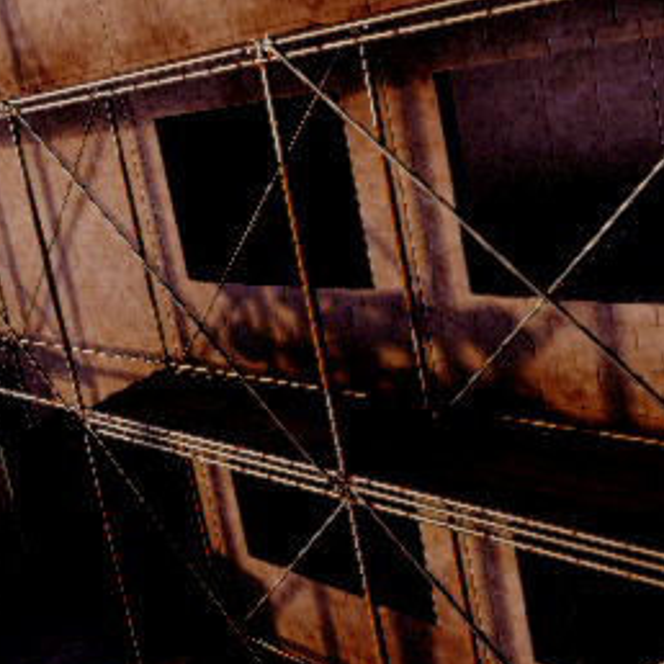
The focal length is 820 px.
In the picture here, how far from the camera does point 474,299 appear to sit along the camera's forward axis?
8.46 m

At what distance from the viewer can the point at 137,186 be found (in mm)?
10729

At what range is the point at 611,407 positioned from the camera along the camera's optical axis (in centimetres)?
812

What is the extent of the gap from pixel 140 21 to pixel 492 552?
7214 mm

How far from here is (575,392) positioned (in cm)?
826

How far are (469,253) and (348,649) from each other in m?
5.82

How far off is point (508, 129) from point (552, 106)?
94cm

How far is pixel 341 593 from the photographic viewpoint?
37.0 feet

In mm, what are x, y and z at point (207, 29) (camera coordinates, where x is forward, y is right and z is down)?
(9029, -1430, -3514)

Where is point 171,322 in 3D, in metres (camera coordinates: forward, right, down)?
(11.35, -2.25, -0.16)

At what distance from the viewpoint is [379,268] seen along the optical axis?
8964 mm

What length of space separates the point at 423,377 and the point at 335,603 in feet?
13.1

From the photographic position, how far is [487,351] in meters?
8.62

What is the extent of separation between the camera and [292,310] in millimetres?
9928

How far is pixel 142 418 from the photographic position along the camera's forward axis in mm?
9871

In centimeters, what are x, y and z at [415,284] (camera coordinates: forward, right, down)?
(879, 81, -55)
